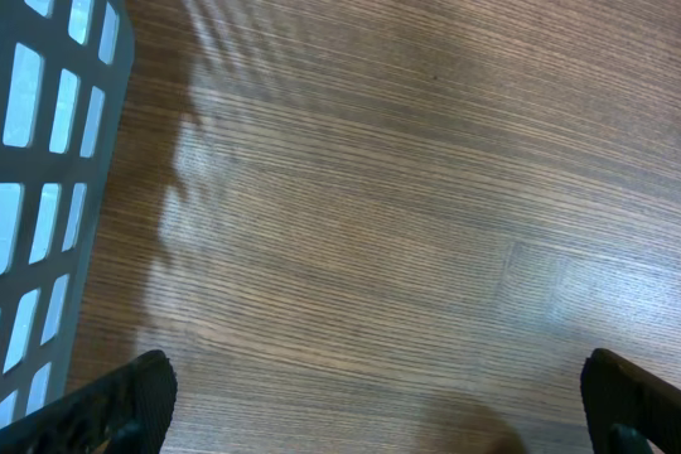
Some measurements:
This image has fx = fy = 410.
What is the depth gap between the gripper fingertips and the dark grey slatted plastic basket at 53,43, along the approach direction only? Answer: 7.8 cm.
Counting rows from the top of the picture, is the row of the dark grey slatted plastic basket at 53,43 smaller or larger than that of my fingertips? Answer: Smaller.
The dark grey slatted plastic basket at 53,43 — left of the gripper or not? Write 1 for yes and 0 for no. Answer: 1
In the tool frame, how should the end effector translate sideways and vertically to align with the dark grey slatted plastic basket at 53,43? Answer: 10.9 cm to the left; 6.8 cm up.
